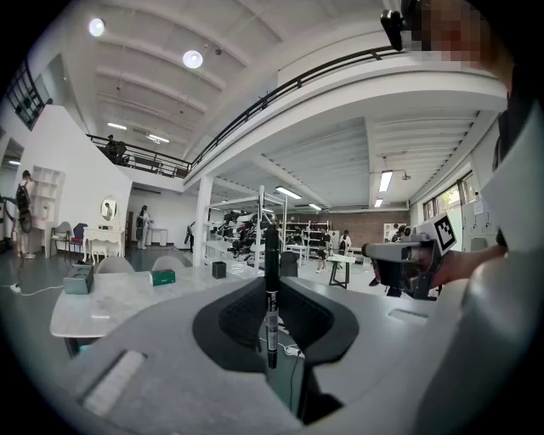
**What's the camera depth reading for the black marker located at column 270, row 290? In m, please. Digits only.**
0.10

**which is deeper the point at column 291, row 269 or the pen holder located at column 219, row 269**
point at column 291, row 269

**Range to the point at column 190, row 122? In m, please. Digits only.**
5.10

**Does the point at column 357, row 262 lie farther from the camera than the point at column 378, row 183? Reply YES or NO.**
YES

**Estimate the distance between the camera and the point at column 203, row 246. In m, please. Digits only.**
2.97

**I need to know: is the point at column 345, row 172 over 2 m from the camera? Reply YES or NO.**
YES

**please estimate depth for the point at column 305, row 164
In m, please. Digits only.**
2.79

